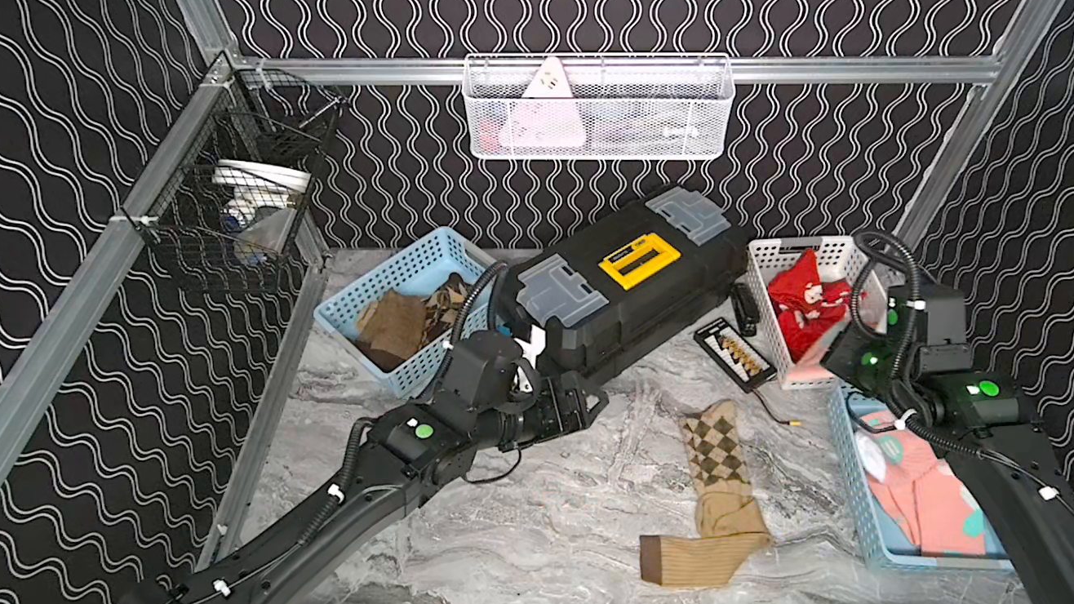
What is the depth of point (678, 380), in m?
1.042
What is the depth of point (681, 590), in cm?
83.4
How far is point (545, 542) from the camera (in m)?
0.870
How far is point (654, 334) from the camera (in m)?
0.977
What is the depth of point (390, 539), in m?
0.873
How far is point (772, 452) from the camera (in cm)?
95.9
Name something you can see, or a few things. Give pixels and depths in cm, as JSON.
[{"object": "brown sock", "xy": [390, 332], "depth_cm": 99.9}, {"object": "tan plain sock", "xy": [733, 526], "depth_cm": 87.6}, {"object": "black stapler", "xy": [744, 307], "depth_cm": 111.0}, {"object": "red black cable yellow plug", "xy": [787, 423], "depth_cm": 98.5}, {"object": "black board yellow connectors", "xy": [733, 352], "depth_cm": 105.9}]
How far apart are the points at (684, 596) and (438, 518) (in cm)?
36.4
